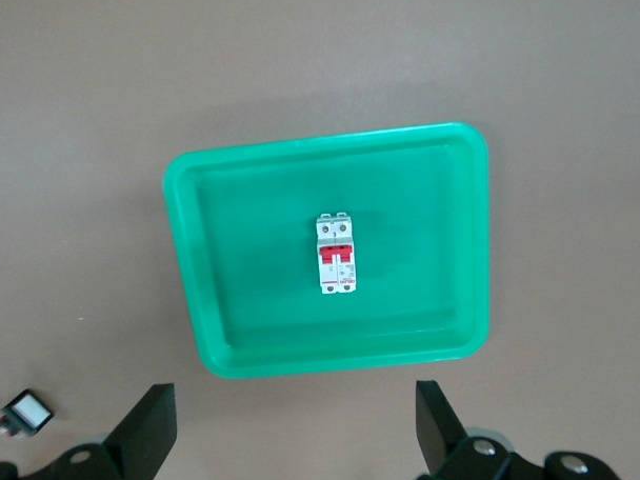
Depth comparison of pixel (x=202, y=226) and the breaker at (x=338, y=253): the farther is pixel (x=202, y=226).
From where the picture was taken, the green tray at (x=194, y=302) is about eighteen inches away.
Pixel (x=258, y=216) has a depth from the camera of eighteen inches.
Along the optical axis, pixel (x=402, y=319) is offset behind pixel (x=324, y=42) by three inches.
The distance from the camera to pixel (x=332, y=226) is sixteen inches.
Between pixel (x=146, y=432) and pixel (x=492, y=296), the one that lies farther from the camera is pixel (x=492, y=296).
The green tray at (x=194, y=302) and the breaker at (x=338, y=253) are seven inches apart.
